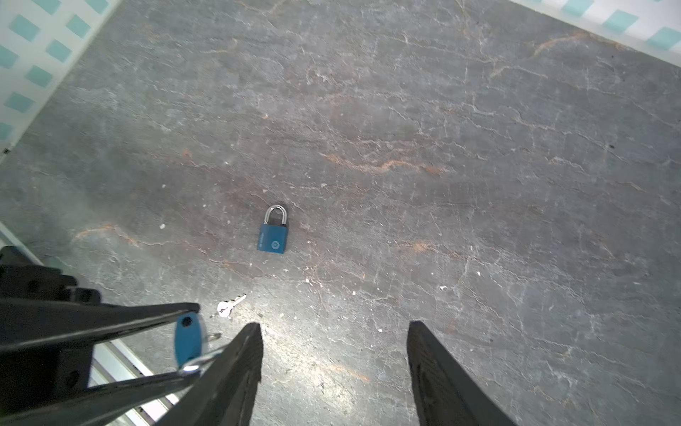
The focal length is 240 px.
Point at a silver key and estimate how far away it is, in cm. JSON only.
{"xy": [225, 305], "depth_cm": 33.2}
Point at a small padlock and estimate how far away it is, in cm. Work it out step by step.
Location: (273, 233)
Edges: (270, 251), (277, 204)
Apparent size = sqrt((277 - 270)**2 + (251 - 204)**2) = 48 px
True size ~ 6.5 cm
Distance = focal length * true size / apparent size = 240 * 6.5 / 48 = 32.5 cm
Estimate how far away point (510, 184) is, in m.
0.316
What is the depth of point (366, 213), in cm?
33.1
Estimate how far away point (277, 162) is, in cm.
36.0
